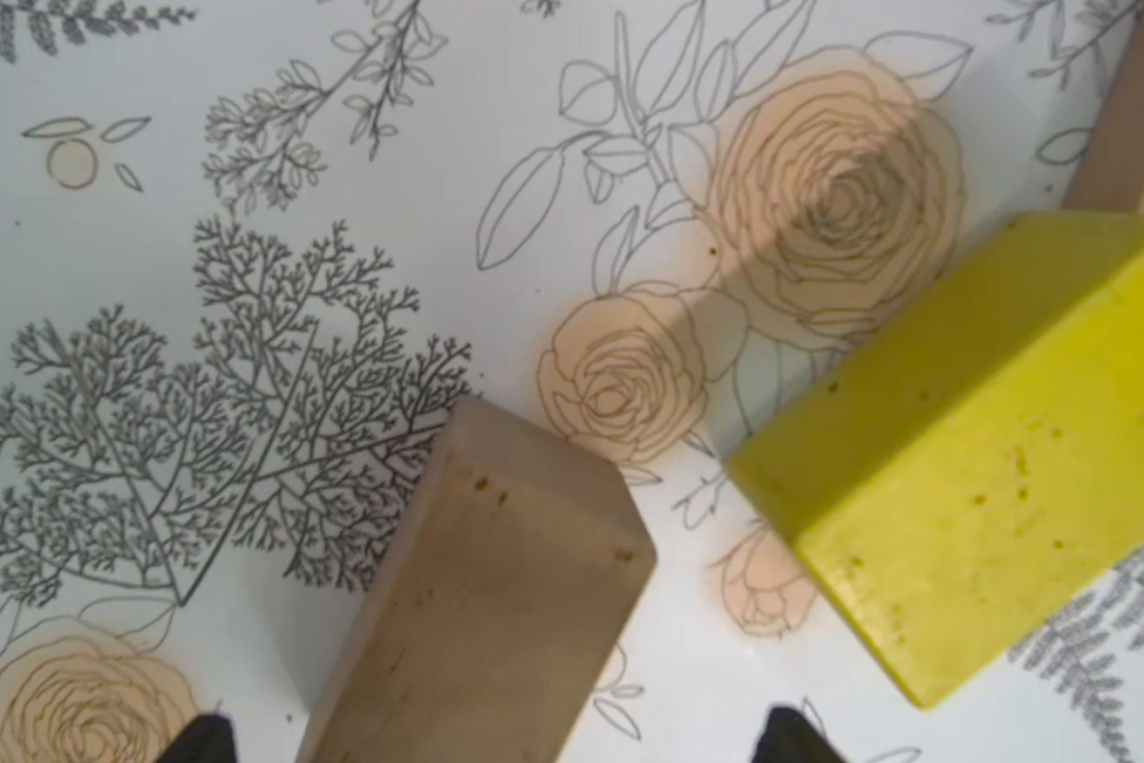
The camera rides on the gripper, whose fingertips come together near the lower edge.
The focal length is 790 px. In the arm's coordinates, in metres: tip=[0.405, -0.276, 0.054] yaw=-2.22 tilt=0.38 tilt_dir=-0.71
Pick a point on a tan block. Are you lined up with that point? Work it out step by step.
Tan block: at (462, 672)
Where the gripper would land: (483, 707)
Gap right in the image: about -0.002 m
Gap up in the image: about 0.005 m
Image right, in the arm's axes = (cos(yaw), sin(yaw)) = (cos(-2.22), sin(-2.22)) = (-0.605, -0.797)
Image up, in the arm's axes = (-sin(yaw), cos(yaw)) = (0.797, -0.605)
Move = gap right * image right + gap up * image up = -0.002 * (-0.605, -0.797) + 0.005 * (0.797, -0.605) = (0.005, -0.001) m
Target = tip + move = (0.405, -0.276) + (0.005, -0.001) = (0.410, -0.277) m
Length of the move = sqrt(0.005^2 + (-0.001)^2) = 0.005 m
Lined up (within 0.02 m)? 0.005 < 0.02, so yes
